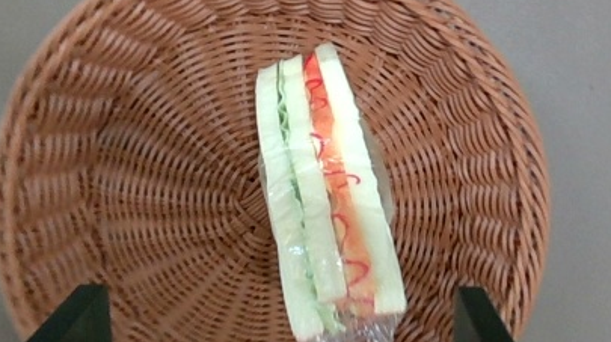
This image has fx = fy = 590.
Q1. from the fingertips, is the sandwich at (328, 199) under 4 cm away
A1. No

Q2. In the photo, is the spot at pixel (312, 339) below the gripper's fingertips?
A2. Yes

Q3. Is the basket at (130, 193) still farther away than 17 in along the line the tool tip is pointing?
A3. No

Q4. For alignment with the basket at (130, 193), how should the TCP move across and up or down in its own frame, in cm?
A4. Left by 10.4 cm; down by 2.8 cm

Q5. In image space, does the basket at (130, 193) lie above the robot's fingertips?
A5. Yes

